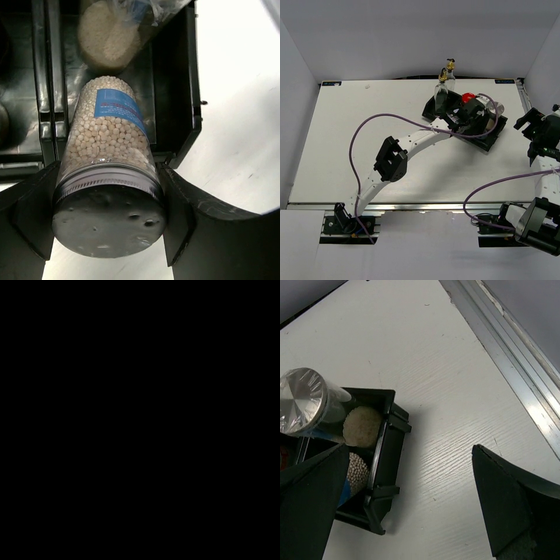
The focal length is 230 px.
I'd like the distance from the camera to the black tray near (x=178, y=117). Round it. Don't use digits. twenty-two centimetres
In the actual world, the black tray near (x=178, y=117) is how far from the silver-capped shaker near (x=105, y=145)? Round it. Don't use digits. twelve centimetres
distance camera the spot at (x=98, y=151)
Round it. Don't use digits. eleven centimetres
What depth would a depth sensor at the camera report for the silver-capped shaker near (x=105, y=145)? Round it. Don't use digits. twelve centimetres
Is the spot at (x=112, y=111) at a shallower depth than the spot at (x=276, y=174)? yes
